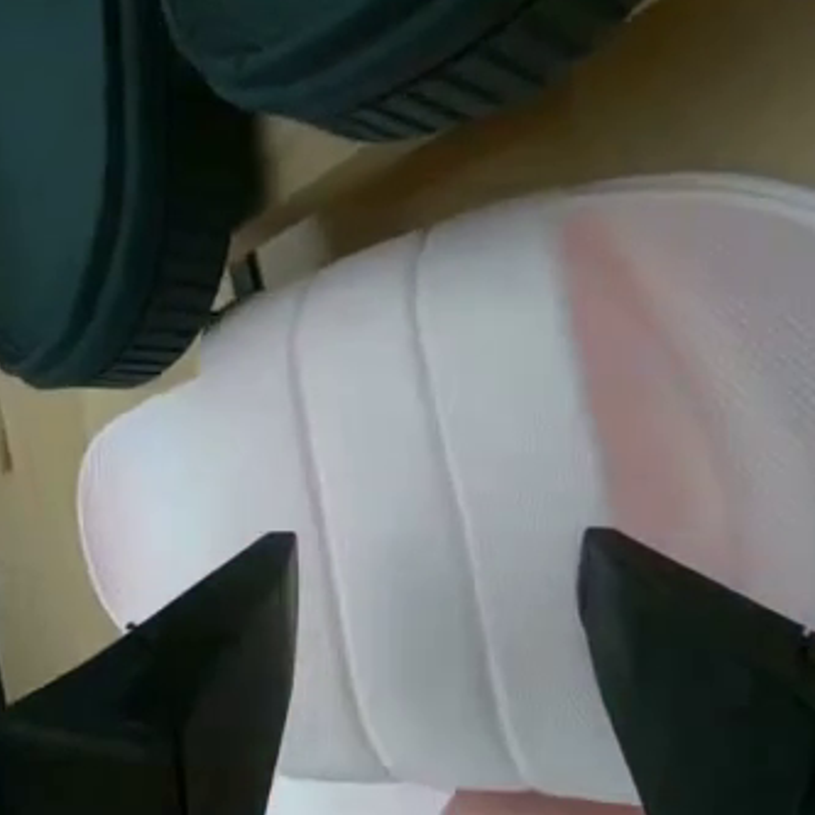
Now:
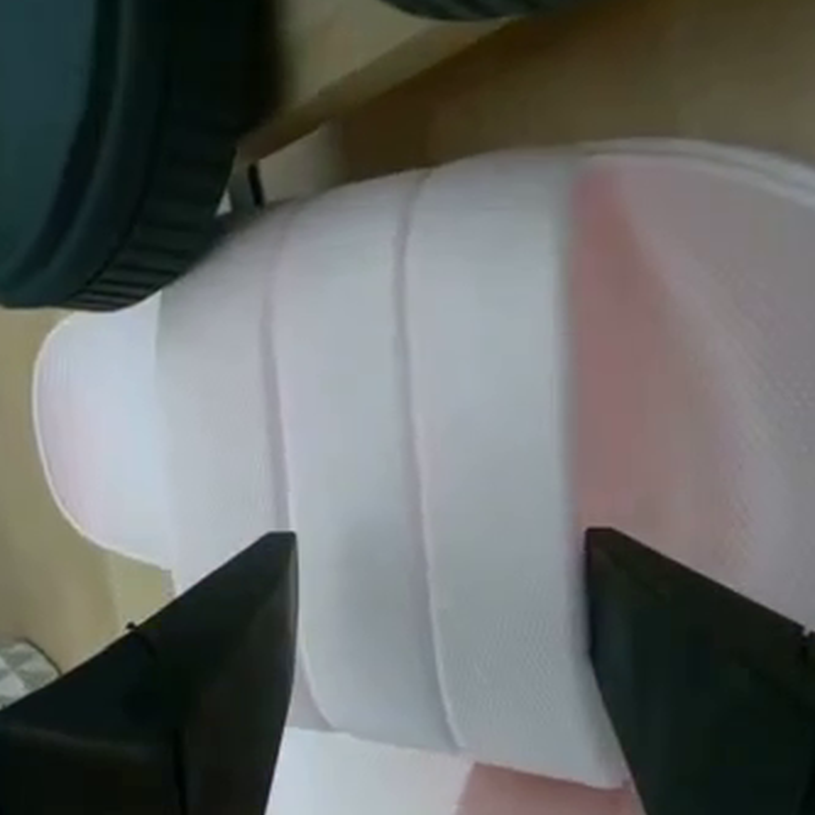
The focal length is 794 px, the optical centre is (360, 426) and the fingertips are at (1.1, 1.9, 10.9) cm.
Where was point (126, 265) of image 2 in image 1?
[141, 346]
